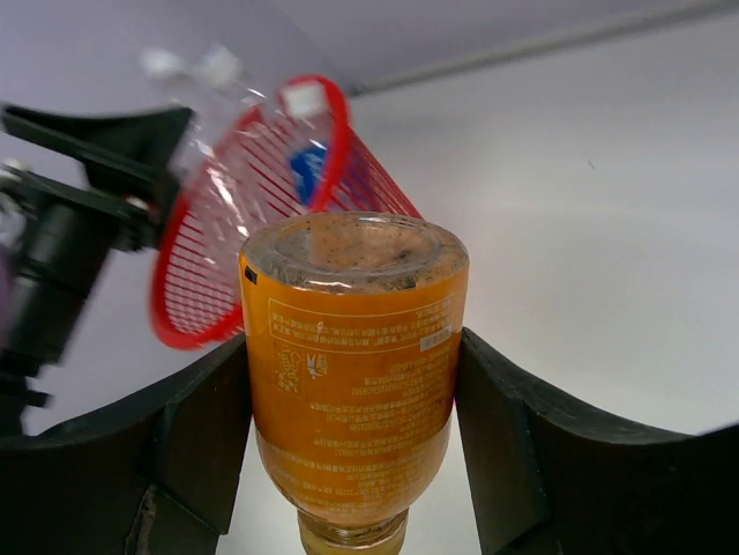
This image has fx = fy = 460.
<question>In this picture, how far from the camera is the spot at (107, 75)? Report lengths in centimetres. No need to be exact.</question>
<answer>approximately 58 cm</answer>
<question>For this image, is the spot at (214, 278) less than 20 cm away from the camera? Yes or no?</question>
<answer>no</answer>
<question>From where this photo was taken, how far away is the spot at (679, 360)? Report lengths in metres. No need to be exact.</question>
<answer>approximately 0.31 m</answer>
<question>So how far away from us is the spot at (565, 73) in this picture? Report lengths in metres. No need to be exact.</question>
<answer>approximately 0.49 m</answer>
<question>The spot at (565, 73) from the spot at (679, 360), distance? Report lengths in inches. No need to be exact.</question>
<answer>approximately 13 in</answer>
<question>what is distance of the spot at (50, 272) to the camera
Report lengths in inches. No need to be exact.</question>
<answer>approximately 12 in</answer>
